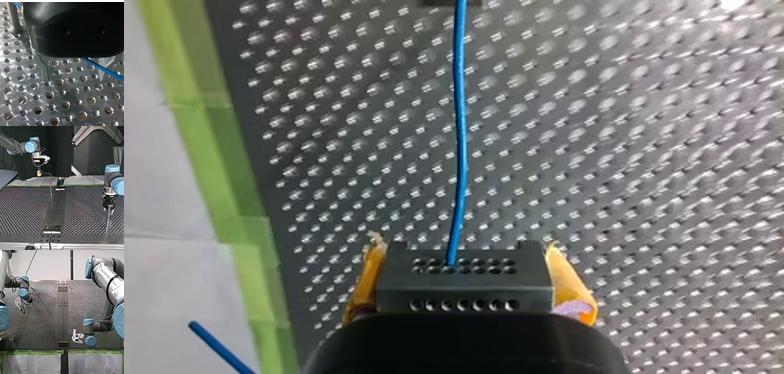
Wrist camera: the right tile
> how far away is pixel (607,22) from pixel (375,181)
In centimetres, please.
19.8cm.
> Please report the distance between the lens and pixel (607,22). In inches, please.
11.7in.
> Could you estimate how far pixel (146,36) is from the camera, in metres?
0.341m.
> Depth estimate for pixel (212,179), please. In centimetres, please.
38.3cm.
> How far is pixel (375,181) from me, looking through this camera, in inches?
14.4in.
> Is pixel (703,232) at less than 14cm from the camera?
No.
